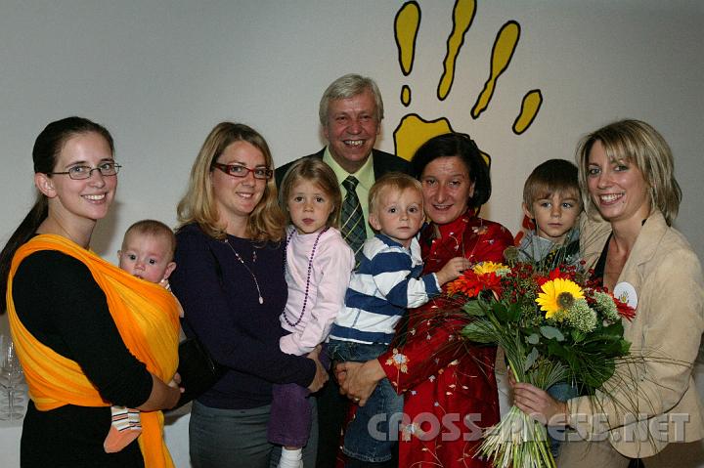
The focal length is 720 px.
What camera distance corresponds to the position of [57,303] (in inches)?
76.0

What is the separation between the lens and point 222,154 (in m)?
2.57

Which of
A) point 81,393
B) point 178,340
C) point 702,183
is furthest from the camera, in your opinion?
point 702,183

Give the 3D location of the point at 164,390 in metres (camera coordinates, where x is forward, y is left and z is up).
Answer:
(2.21, 0.58, -0.48)

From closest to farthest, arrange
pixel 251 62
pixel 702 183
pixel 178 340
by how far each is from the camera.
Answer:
1. pixel 178 340
2. pixel 251 62
3. pixel 702 183

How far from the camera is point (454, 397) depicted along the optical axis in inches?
106

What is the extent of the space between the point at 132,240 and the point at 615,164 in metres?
1.68

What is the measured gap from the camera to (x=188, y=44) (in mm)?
4141

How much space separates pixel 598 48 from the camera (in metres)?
5.05

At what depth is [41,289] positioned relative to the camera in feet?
6.39

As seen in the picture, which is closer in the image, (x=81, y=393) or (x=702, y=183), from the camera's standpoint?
(x=81, y=393)

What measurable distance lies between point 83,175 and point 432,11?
123 inches

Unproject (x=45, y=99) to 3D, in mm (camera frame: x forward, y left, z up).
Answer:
(3877, 1655, 729)

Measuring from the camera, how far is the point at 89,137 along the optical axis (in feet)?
7.01

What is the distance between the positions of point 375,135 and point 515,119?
1898 mm

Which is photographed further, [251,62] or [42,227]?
[251,62]

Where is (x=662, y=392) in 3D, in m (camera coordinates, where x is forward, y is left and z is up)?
(2.25, -0.97, -0.50)

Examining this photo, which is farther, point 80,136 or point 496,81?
point 496,81

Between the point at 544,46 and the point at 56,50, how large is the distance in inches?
123

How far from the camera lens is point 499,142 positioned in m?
4.90

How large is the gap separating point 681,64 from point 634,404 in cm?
378

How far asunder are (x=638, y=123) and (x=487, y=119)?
8.00 feet

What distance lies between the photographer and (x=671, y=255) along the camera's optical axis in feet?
7.50
